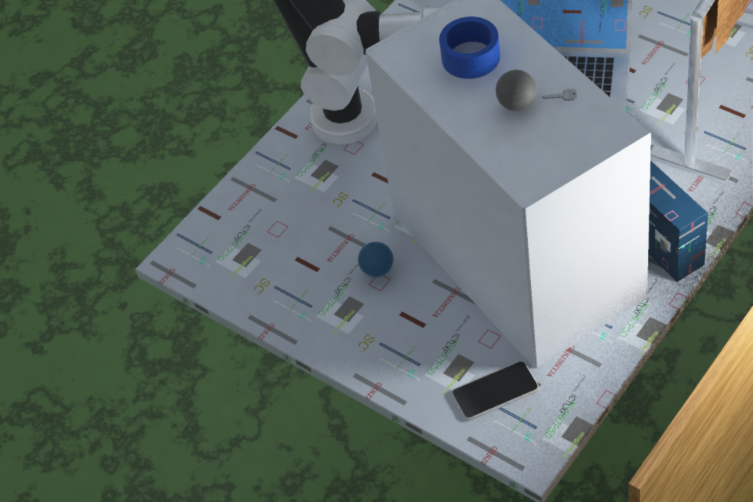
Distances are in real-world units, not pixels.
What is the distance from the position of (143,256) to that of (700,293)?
1.373 meters

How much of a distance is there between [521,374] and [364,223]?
469 millimetres

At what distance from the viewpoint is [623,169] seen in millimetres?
2542

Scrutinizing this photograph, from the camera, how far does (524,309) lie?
105.69 inches

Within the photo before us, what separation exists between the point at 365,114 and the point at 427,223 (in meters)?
0.375

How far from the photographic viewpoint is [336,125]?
3.168 metres

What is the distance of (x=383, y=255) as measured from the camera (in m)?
2.918

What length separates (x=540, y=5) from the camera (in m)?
3.218

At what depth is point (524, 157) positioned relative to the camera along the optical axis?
2.518 metres

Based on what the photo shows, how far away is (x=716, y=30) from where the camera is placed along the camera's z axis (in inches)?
116.01

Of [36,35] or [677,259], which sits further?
[36,35]

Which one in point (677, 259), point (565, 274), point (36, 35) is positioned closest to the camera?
point (565, 274)

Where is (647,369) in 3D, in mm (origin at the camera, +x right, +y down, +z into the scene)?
(616, 268, 3601)

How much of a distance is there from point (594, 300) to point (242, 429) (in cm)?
115.7

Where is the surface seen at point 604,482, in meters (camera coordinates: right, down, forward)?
(0.494, 0.502, 3.435)

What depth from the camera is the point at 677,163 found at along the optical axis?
3.032m

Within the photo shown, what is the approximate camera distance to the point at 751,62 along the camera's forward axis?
3.188 m

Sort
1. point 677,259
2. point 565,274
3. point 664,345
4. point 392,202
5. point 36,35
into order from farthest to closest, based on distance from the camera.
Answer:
point 36,35 > point 664,345 > point 392,202 > point 677,259 > point 565,274

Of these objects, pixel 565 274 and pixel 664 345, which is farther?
pixel 664 345

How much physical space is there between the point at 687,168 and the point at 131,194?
64.92 inches

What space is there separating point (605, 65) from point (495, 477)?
956 millimetres

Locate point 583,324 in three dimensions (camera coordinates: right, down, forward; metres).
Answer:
(0.365, 0.129, 2.791)

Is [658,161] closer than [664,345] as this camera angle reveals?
Yes
